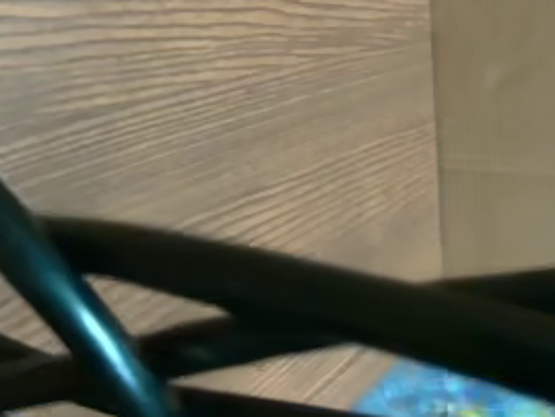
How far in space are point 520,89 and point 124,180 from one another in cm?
46.2

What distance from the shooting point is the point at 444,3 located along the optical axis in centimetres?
73.7

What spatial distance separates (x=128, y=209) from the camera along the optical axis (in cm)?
44.3

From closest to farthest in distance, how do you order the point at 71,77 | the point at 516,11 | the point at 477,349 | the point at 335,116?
the point at 477,349
the point at 71,77
the point at 335,116
the point at 516,11

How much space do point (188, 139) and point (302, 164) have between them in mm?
138

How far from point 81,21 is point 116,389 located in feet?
1.213

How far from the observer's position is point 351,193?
2.154 feet

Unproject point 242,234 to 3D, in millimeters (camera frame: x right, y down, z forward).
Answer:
(-29, 21, 534)

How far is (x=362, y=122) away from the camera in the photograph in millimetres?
659

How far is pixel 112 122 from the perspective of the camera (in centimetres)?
42.7

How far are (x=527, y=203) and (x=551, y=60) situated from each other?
0.507ft

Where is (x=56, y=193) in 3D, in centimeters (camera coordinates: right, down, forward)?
(-13.3, -0.9, 40.0)

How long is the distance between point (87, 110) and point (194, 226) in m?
0.123

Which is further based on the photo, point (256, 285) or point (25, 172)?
point (25, 172)

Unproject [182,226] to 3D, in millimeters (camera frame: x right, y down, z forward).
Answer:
(-69, 13, 484)

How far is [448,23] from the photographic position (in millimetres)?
741

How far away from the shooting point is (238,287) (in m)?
0.067

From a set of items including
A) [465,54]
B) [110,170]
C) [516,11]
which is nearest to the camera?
[110,170]

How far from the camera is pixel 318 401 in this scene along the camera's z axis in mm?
643

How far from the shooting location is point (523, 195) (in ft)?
2.446

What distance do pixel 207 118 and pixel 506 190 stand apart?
40.5cm

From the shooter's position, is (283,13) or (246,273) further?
(283,13)

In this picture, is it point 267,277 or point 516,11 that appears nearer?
point 267,277
